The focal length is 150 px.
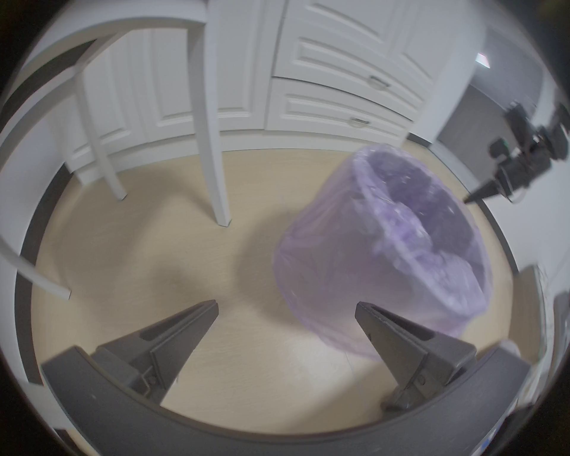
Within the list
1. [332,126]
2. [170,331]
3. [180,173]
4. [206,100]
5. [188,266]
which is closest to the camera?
[170,331]

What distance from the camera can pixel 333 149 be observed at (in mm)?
649

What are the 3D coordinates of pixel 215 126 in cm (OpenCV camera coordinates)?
(-9.2, -13.5, 16.9)

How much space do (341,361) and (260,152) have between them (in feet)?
2.153

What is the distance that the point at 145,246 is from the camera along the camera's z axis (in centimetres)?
27.6

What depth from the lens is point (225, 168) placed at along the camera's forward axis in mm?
461

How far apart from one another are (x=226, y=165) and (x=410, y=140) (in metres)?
2.121

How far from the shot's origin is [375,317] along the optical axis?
0.068m

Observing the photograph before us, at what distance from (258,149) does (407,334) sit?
63.5cm

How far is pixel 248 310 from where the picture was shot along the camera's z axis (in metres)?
0.257

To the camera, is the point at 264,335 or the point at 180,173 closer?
the point at 264,335

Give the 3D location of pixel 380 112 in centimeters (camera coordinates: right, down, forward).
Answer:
(41.6, -50.9, 50.1)

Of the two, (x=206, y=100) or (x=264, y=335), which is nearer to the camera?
(x=206, y=100)

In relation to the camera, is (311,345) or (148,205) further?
(148,205)

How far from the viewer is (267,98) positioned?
1.280ft

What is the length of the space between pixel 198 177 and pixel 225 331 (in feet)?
1.380

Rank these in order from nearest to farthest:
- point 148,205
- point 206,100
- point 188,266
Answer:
1. point 206,100
2. point 188,266
3. point 148,205

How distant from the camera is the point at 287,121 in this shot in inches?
18.85

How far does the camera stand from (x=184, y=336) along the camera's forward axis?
0.056m

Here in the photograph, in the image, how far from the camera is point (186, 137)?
412 mm

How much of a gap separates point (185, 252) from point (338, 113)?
2.229 ft

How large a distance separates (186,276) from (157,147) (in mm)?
462

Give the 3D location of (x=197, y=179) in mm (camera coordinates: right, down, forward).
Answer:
(-263, -148, 414)
